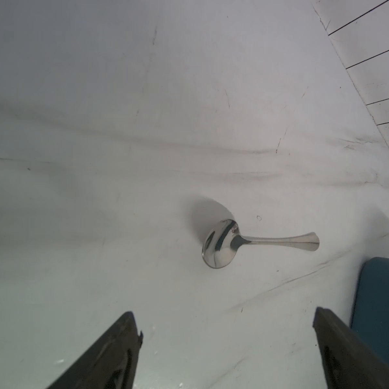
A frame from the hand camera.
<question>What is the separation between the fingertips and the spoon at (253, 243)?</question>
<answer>11.4 centimetres</answer>
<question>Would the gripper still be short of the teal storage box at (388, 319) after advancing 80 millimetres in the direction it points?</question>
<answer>Yes</answer>
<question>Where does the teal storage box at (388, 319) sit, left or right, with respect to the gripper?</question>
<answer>Right</answer>
